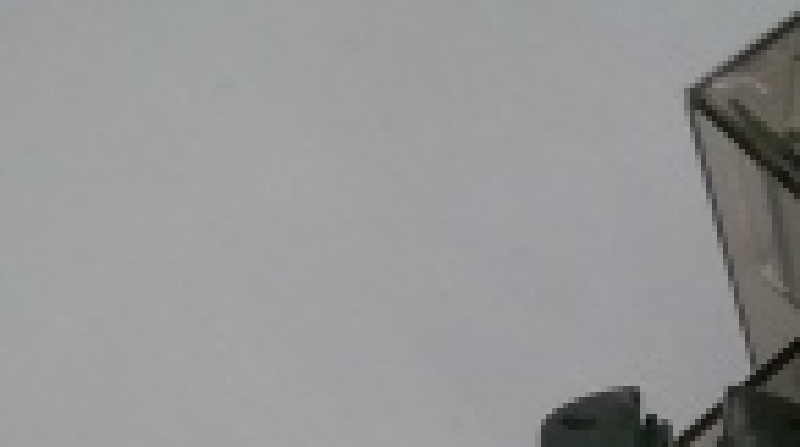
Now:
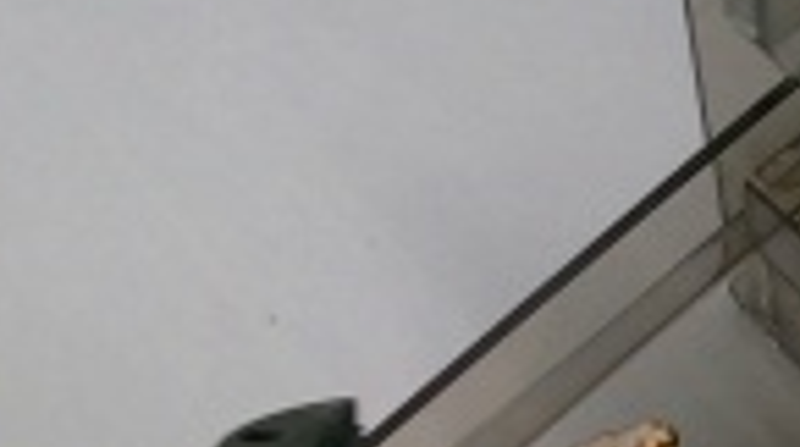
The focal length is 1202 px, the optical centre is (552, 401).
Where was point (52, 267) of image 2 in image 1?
[170, 439]
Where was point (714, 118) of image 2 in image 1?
[756, 346]
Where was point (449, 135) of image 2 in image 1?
[529, 325]
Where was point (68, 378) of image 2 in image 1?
out of view
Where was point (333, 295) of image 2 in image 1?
out of view
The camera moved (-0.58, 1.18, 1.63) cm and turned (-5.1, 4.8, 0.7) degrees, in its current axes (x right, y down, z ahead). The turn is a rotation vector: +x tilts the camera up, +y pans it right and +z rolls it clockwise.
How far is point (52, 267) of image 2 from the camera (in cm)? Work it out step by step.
Same point in image 1: (170, 439)
Lens distortion: small
Without the rotation = (170, 439) rotated by (5.1, -4.8, -0.7) degrees = (55, 337)
Shift in y = 337 - 267 = 70 px
Pixels from centre = 337 - 401 = -64 px
Depth = (focal length * move down - pixels from centre * move ahead) / shift = (1202 * 1.18 - (-64) * 1.63) / 70 = (1418.36 - (-104.32)) / 70 = 1522.68 / 70 = 21.8 cm
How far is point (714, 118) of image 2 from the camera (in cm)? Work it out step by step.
Same point in image 1: (756, 346)
Lens distortion: small
Without the rotation = (756, 346) rotated by (5.1, -4.8, -0.7) degrees = (653, 237)
Shift in y = 237 - 118 = 119 px
Pixels from centre = 237 - 401 = -164 px
Depth = (focal length * move down - pixels from centre * move ahead) / shift = (1202 * 1.18 - (-164) * 1.63) / 119 = (1418.36 - (-267.32)) / 119 = 1685.68 / 119 = 14.2 cm
